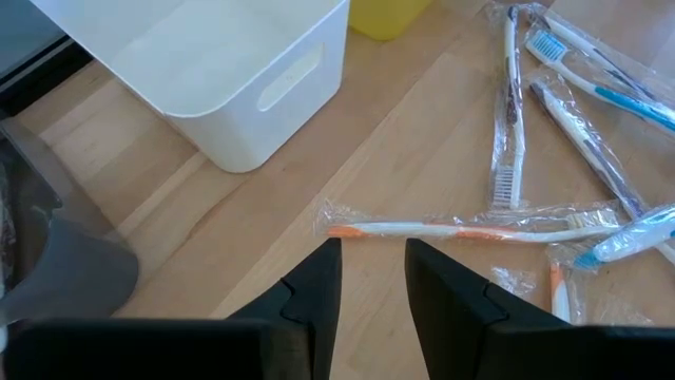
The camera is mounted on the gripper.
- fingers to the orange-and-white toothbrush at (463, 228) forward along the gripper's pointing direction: 9.9 centimetres.
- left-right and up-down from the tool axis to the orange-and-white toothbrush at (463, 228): Right 6.7 centimetres / down 3.9 centimetres.
